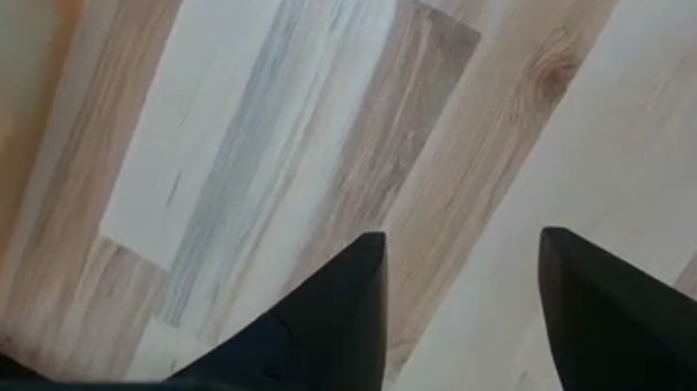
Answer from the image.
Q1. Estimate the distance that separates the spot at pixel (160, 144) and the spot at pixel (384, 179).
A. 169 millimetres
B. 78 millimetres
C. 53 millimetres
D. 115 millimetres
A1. D. 115 millimetres

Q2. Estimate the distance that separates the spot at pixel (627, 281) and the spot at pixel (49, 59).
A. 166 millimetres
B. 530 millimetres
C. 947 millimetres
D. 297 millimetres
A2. D. 297 millimetres

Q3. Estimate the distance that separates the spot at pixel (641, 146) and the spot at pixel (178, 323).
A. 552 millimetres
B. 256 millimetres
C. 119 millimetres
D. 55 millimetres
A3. B. 256 millimetres

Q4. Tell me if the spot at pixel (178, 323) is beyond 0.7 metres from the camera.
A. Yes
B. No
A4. B. No

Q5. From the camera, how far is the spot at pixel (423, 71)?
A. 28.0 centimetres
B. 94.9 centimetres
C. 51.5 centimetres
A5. A. 28.0 centimetres

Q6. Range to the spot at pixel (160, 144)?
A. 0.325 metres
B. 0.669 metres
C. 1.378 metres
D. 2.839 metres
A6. A. 0.325 metres

